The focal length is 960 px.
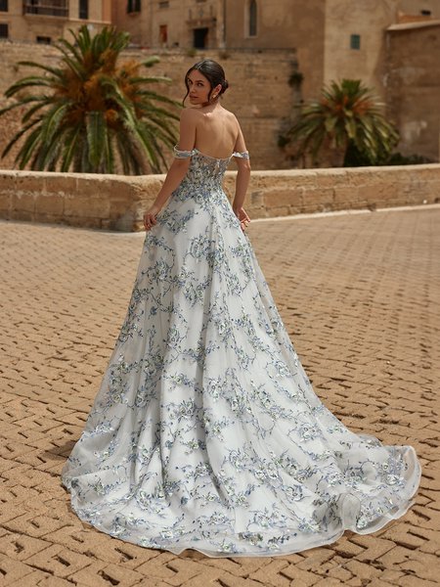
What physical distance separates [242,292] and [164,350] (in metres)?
0.39

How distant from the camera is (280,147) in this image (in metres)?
37.0

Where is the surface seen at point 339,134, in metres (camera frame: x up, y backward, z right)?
(5.36, -32.53, 4.04)

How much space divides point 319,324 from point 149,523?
11.8 feet

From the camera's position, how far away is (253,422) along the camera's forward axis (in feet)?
11.9

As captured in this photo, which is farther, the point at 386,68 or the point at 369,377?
the point at 386,68

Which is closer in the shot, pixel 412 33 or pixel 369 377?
pixel 369 377

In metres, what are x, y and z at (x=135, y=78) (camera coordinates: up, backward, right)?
(4.31, -19.34, -1.70)

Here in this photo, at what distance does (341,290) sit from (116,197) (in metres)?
3.60

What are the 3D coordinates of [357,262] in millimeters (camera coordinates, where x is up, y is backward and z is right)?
(305, -9562, 1362)

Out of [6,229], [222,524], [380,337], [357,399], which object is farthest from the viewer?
[6,229]

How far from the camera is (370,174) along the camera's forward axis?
14.1 metres

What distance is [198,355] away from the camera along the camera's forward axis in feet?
12.1

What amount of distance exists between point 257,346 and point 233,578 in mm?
1079

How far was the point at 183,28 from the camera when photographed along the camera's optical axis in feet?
139

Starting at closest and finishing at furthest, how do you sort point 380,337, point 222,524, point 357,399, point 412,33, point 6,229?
point 222,524 → point 357,399 → point 380,337 → point 6,229 → point 412,33

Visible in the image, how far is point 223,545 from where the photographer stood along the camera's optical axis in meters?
3.16

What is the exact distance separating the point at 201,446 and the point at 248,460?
18cm

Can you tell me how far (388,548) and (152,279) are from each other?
1370mm

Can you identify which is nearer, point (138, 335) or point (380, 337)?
point (138, 335)

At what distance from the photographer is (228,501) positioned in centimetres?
336

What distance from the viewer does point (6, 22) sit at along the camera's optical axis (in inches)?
1759

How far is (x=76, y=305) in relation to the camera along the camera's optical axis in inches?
285
